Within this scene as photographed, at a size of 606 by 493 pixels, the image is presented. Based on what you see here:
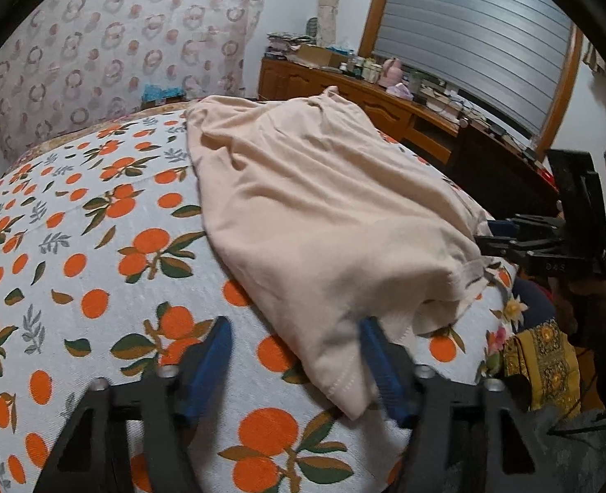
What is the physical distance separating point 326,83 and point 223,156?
155.0cm

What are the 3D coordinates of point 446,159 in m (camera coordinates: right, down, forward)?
(0.703, -0.432, 1.055)

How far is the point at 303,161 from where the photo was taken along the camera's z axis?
7.36 inches

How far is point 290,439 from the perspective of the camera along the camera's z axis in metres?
0.088

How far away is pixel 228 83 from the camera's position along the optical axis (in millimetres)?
1698

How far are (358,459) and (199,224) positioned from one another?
0.170m

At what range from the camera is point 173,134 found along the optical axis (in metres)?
0.252

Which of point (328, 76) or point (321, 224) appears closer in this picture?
point (321, 224)

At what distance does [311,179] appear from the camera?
0.175m

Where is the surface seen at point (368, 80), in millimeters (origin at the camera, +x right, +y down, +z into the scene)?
(450, -1134, 1430)

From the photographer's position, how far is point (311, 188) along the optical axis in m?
0.169

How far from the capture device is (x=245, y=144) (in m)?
0.201

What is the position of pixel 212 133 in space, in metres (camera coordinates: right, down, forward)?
(-0.088, -0.111, 0.220)

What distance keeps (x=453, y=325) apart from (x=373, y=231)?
98mm

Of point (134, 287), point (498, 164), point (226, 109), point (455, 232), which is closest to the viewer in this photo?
point (134, 287)

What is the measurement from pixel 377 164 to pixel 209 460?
21.0cm

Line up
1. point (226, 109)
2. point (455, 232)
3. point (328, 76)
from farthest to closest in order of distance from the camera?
point (328, 76) > point (226, 109) > point (455, 232)

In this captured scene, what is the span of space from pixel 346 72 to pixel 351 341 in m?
1.862

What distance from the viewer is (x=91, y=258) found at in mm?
124

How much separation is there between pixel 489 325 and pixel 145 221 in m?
0.276

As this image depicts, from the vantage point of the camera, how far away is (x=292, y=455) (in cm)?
8.3

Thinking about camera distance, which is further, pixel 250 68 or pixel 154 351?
pixel 250 68

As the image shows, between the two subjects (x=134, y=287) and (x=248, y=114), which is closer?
(x=134, y=287)
